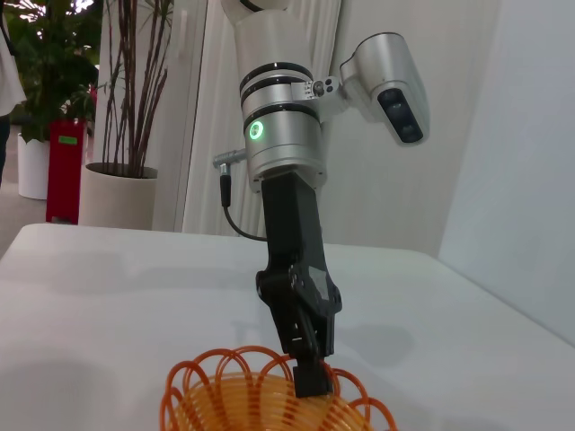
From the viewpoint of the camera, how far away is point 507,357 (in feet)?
1.795

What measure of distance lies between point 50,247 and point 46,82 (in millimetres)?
2417

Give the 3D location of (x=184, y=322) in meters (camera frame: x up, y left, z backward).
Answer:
(-0.100, 0.102, -0.511)

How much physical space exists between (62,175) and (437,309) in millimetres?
2603

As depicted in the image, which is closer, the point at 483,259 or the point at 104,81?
the point at 483,259

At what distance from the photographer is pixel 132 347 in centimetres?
45.2

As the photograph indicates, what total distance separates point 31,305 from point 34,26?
2.630m

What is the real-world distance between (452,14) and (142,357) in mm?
937

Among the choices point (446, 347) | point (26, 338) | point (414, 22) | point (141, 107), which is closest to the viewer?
point (26, 338)

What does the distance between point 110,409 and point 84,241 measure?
0.371 m

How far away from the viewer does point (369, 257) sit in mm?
828

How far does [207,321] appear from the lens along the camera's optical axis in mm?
520

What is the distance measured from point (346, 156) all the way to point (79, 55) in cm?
179.3

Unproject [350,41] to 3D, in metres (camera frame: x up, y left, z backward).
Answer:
(0.525, -0.172, -1.639)

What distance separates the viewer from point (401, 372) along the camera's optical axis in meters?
0.482

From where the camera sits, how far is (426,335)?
0.570 metres

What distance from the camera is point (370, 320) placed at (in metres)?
0.588

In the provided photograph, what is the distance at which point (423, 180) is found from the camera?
1.111 m

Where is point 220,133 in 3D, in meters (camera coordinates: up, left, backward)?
(0.277, 0.241, -1.806)

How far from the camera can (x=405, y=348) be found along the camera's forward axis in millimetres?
530

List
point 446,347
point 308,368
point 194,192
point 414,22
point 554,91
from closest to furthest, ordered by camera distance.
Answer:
point 308,368, point 446,347, point 554,91, point 414,22, point 194,192

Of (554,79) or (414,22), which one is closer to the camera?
(554,79)

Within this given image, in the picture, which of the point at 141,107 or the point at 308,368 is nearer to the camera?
the point at 308,368
